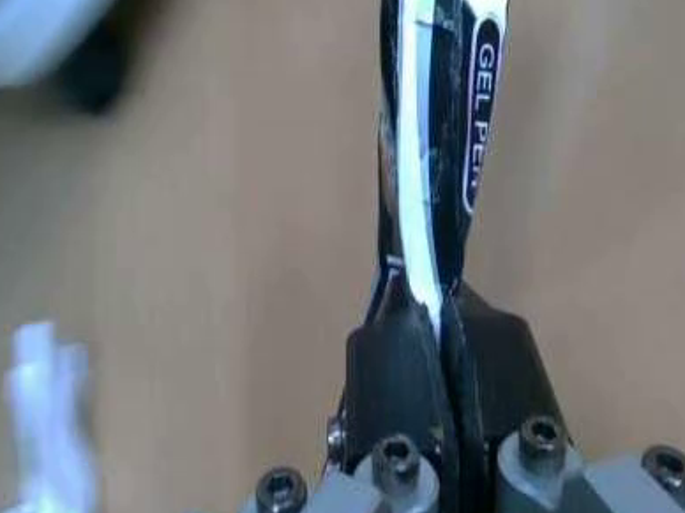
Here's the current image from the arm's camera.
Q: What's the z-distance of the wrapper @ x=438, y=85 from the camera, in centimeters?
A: That's 13.0 cm.
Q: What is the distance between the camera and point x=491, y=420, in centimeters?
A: Point x=491, y=420 sits about 9.8 cm away.
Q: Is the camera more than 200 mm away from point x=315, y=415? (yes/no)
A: yes
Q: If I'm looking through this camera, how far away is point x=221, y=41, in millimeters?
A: About 439 mm from the camera.
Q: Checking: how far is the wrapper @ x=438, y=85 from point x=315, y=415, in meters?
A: I get 0.202 m.
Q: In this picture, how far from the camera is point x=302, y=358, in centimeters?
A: The depth is 32.1 cm.
